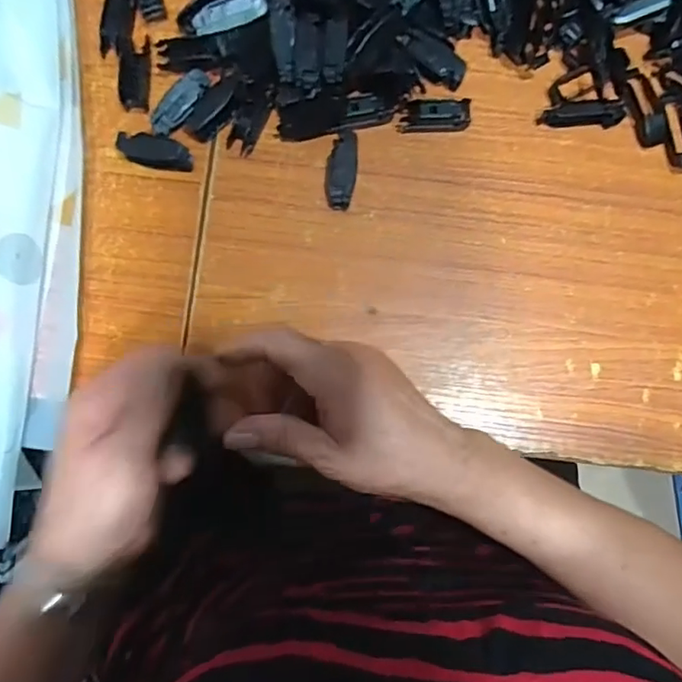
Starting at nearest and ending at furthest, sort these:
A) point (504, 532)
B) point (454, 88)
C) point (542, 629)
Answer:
1. point (542, 629)
2. point (504, 532)
3. point (454, 88)

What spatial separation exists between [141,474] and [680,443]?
0.338 m

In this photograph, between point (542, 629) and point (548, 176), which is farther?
point (548, 176)

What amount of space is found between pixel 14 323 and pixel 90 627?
7.57 inches

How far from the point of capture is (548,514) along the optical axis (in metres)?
0.274

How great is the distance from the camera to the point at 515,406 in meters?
0.359

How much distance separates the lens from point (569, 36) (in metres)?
0.378

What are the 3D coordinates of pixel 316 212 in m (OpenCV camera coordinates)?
(-0.016, -0.087, 0.382)

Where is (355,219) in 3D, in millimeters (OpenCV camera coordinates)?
(11, -82, 379)

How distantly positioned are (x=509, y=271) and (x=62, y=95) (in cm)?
32.7

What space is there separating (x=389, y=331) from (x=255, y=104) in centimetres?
17.6

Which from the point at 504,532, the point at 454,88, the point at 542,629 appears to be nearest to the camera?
the point at 542,629

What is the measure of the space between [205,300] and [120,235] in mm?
75

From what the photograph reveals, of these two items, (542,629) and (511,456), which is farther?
(511,456)

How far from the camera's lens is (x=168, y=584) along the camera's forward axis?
42.1cm

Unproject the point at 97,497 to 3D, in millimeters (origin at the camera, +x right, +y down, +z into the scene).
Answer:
(-120, 78, 268)

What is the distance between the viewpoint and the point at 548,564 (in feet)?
0.898

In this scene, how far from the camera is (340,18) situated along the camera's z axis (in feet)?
1.179

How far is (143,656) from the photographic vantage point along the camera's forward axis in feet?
1.272

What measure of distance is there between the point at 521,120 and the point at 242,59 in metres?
0.194

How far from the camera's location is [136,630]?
15.77 inches

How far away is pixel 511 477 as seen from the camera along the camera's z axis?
0.923 ft

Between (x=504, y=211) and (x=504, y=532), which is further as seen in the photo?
(x=504, y=211)
